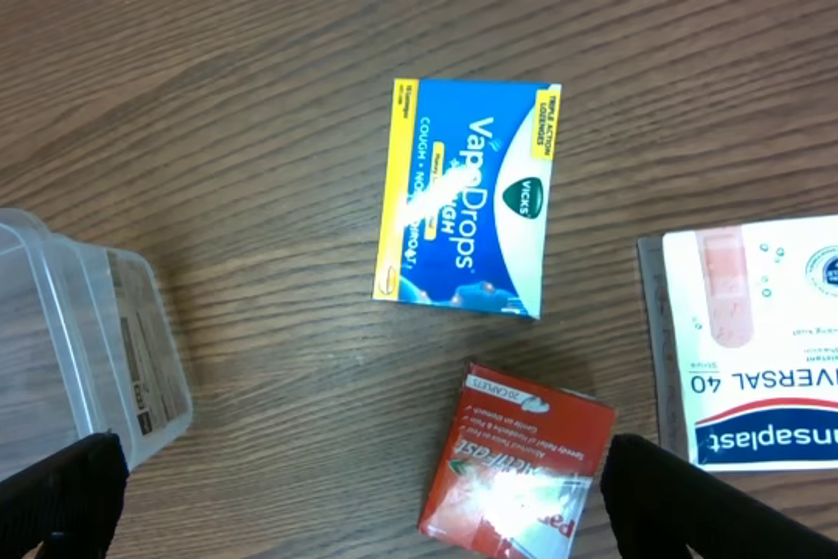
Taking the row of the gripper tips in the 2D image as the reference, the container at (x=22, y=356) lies above it.
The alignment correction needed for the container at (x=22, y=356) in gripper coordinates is 21.0 centimetres left and 10.3 centimetres down.
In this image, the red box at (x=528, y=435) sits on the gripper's right.
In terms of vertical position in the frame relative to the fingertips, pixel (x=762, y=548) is further down.
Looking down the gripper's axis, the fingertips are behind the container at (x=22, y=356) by 19.0 centimetres.
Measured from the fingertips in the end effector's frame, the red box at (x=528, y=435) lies 7.9 centimetres right, 9.3 centimetres down and 11.1 centimetres forward.
